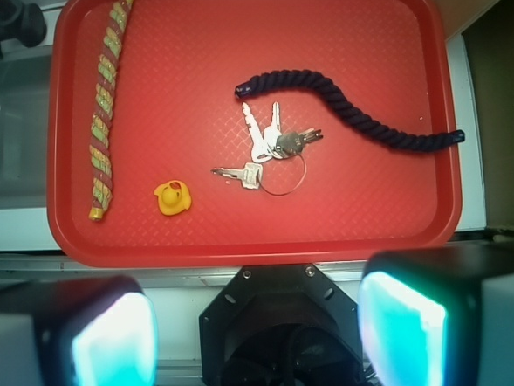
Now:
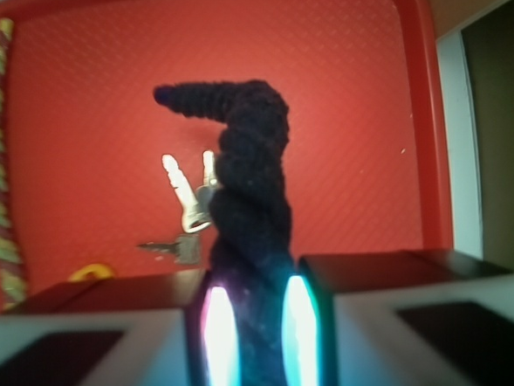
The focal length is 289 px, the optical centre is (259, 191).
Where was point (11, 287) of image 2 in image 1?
[100, 194]
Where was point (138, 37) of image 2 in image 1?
[230, 19]
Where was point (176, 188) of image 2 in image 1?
[250, 127]
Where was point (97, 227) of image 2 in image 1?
[181, 153]
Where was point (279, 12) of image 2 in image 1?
[333, 13]
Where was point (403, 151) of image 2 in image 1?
[421, 118]
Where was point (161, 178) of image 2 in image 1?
[236, 120]
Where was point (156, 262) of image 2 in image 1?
[226, 185]
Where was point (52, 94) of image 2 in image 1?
[160, 51]
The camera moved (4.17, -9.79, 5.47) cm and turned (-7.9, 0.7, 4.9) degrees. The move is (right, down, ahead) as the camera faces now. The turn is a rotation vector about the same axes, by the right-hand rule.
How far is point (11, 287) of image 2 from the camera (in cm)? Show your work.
Match in image 1: (100, 194)
Lens distortion: too large to triangulate
Estimated depth ≈ 21.0 cm
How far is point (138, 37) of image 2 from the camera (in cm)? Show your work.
Match in image 1: (230, 19)
Lens distortion: too large to triangulate
Estimated depth ≈ 21.2 cm
